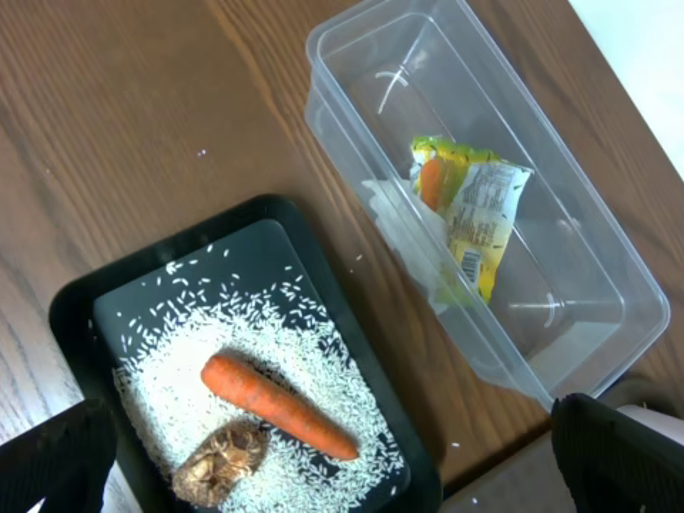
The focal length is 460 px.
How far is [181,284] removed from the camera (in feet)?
1.175

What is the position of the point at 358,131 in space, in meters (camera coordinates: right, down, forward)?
(0.011, -0.083, 0.310)

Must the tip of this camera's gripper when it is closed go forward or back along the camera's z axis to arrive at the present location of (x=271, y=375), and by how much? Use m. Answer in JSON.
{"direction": "forward", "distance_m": 0.267}

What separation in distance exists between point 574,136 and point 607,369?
253 millimetres

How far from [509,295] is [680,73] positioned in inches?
10.90

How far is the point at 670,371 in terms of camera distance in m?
0.455

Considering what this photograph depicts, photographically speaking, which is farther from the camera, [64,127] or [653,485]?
[64,127]

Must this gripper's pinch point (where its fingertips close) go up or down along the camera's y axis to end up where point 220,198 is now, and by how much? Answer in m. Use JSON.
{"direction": "up", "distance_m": 0.081}

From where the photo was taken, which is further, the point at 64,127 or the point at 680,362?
the point at 680,362

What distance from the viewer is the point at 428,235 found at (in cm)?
32.2

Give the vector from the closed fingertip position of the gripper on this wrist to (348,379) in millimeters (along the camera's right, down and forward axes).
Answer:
(7, 66, 281)

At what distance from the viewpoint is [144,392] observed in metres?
0.339

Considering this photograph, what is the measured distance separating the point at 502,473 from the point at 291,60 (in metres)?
0.406

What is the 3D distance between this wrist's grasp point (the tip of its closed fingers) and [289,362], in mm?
280

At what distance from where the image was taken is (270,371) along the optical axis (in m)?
0.363

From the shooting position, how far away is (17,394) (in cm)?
32.4

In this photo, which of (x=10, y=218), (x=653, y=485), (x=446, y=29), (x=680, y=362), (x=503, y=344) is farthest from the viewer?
(x=680, y=362)

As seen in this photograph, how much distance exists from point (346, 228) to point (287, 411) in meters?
0.157

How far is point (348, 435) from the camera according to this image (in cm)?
36.9

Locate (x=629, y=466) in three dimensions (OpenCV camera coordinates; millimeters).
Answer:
(46, 33, 73)

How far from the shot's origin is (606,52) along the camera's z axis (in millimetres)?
497

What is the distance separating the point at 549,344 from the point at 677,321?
0.161 m

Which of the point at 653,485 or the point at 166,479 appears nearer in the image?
the point at 653,485

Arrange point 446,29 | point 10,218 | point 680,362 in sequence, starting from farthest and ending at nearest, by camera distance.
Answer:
point 680,362 → point 446,29 → point 10,218

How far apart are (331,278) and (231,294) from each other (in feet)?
0.263

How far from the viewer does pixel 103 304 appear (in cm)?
34.3

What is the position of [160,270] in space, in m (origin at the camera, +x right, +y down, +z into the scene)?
(-0.141, 0.011, 0.356)
